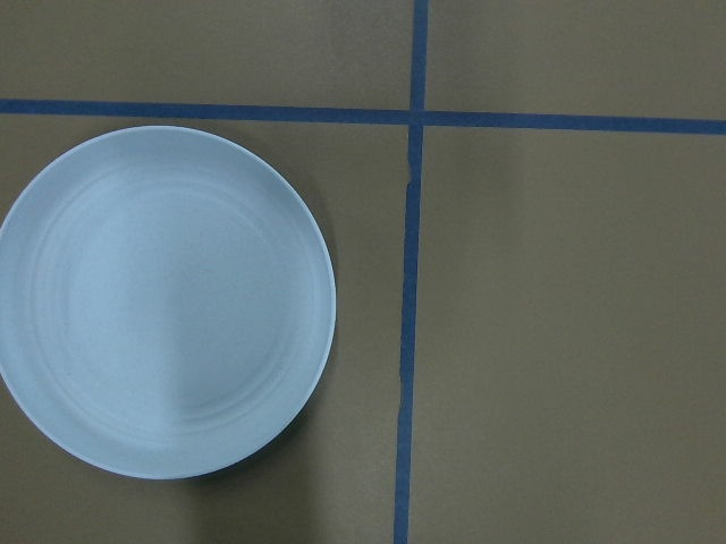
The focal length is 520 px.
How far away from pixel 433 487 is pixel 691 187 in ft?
0.901

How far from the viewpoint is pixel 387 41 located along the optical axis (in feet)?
1.182

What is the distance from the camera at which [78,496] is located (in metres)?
0.368

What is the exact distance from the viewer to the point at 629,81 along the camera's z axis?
360mm

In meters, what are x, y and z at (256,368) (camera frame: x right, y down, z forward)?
(-0.074, 0.068, 0.361)

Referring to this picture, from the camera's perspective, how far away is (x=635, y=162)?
36.2cm

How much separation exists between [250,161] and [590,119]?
0.764ft

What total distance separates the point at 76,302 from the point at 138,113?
0.136m

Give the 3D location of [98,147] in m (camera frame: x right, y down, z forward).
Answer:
(-0.172, -0.079, 0.338)

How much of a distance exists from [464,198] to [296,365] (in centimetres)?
16.2

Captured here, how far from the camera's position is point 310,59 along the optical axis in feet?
1.184

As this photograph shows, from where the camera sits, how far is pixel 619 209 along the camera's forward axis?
0.362 m

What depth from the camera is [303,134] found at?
1.189 ft

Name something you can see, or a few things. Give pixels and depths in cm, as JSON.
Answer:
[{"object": "blue tape lines", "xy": [410, 283], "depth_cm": 36.4}]

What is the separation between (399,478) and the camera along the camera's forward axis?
1.202 ft
